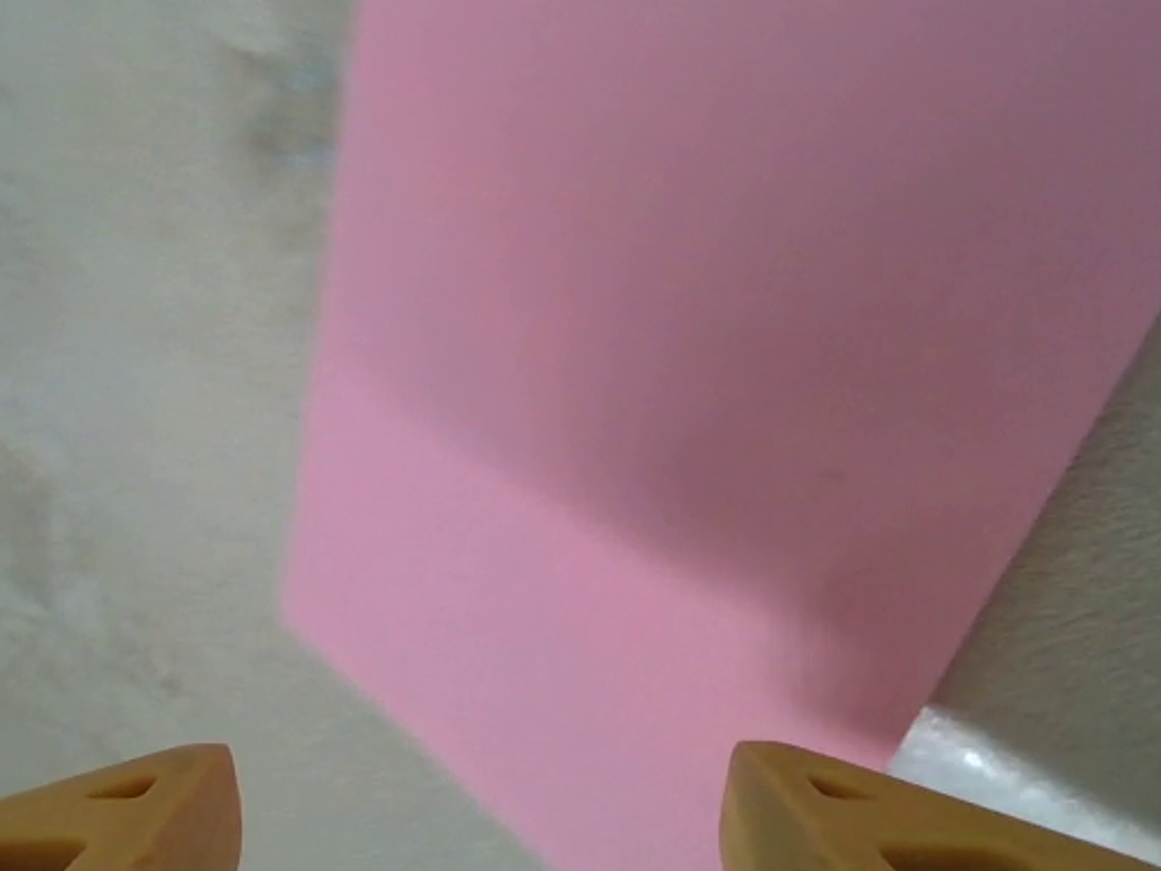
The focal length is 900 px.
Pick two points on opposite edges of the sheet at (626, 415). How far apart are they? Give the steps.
Actual span ≈ 10.3 cm
Opposite edges: (313, 378), (1065, 467)
Span in pixels = sqrt((1065 - 313)^2 + (467 - 378)^2) = 757 px
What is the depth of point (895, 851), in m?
0.070
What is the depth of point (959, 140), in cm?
8.5
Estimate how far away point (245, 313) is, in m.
0.153
